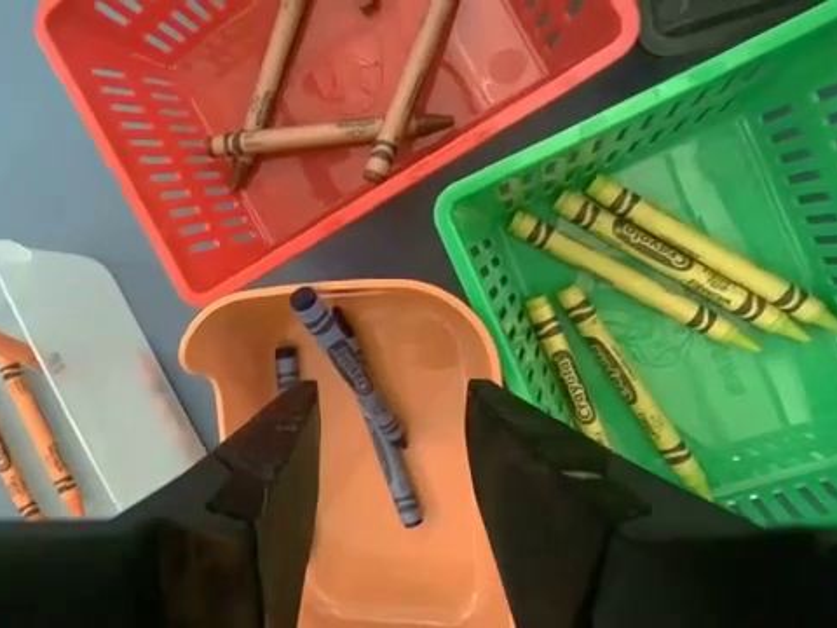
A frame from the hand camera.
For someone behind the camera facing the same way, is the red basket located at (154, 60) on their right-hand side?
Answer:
no
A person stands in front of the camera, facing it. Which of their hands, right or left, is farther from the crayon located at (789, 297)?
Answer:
right
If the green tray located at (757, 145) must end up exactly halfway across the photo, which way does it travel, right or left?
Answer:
left
